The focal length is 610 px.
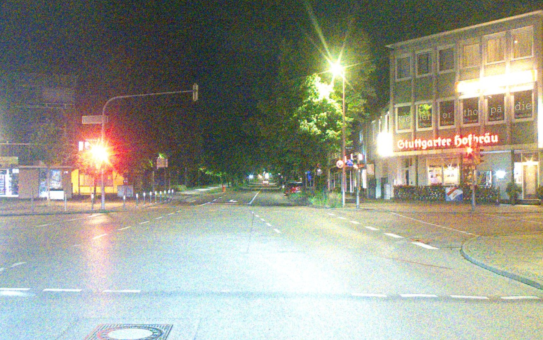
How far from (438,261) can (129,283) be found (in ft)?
20.3

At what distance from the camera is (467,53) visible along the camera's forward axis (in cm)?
3760

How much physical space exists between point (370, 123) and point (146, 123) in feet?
79.2

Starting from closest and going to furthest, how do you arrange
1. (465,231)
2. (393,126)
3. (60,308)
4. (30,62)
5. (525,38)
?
1. (60,308)
2. (465,231)
3. (525,38)
4. (393,126)
5. (30,62)

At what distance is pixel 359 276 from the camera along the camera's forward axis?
32.8 ft

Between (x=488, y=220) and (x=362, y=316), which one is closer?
(x=362, y=316)

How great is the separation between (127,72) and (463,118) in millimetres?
35446

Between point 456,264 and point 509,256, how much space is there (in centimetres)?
126

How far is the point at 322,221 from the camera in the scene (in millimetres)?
24454

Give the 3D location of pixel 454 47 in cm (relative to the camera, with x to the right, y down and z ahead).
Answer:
(1131, -718, 3776)

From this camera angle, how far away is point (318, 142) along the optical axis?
1586 inches

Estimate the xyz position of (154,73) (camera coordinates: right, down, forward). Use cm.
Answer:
(-1179, -926, 6097)

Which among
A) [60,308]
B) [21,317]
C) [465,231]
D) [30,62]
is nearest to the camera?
[21,317]

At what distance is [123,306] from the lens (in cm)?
724

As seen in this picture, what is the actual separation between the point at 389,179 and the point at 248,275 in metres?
40.5

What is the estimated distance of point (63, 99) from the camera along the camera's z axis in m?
52.1

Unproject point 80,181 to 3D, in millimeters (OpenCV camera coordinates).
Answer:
(-25109, 1428, 79036)

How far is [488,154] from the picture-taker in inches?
1514

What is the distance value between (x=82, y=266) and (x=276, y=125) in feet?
112

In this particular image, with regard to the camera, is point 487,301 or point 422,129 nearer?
point 487,301

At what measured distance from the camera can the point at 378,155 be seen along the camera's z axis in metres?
48.1

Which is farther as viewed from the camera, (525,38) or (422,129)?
(422,129)

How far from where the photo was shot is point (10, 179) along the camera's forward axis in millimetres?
51710
